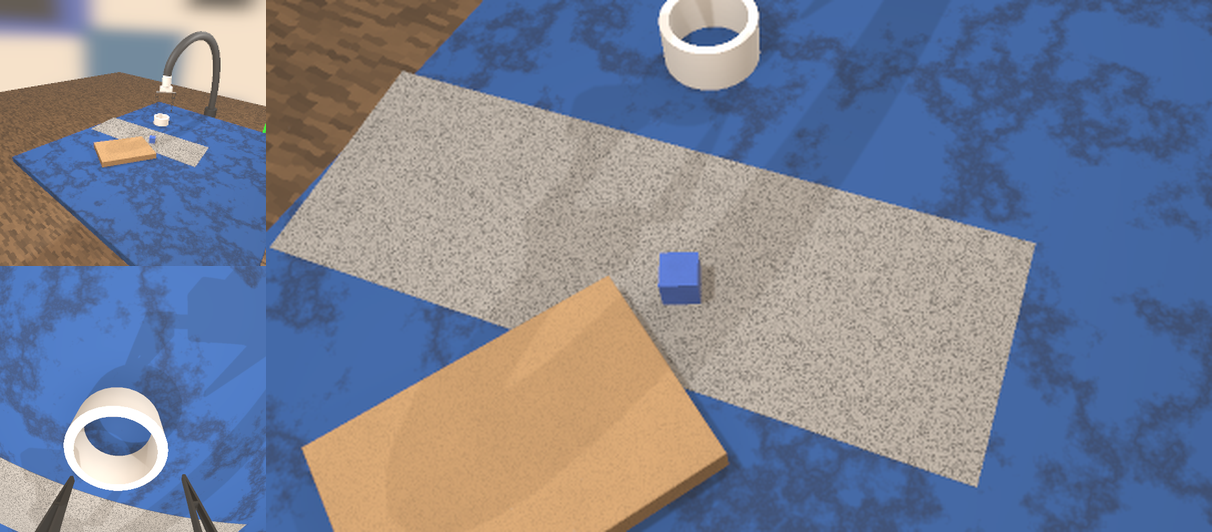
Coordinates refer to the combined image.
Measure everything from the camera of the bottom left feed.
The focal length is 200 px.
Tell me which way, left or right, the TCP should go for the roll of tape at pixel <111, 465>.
left

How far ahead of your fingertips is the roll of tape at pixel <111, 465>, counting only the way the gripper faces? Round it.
0.06 m

